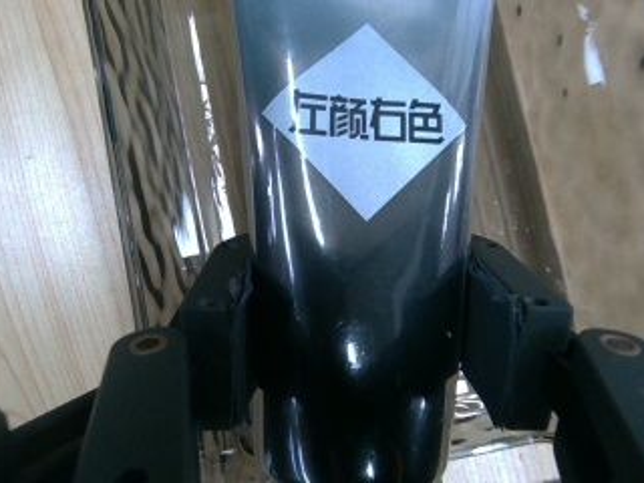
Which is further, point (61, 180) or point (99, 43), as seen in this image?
point (61, 180)

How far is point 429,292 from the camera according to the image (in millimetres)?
79

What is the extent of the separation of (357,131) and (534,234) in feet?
0.479

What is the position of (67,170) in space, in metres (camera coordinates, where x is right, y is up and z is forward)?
(-0.113, 0.032, 0.193)

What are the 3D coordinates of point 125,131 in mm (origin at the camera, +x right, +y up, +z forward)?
(-55, 31, 122)

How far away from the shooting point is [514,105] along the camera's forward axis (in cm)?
19.3

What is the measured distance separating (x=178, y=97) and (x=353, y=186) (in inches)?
5.81

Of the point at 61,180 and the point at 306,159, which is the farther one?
the point at 61,180

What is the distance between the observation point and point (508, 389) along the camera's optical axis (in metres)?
0.073

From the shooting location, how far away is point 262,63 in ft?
0.244

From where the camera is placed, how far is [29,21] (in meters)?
0.198

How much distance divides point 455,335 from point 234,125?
0.144m

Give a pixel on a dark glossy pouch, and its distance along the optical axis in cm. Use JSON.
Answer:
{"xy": [365, 232], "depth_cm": 7.4}

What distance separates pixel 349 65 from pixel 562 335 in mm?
56

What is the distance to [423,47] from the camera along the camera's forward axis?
73 mm

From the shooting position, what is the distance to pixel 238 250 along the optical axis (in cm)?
9.2

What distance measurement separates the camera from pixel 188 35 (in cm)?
19.5

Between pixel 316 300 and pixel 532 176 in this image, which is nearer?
pixel 316 300
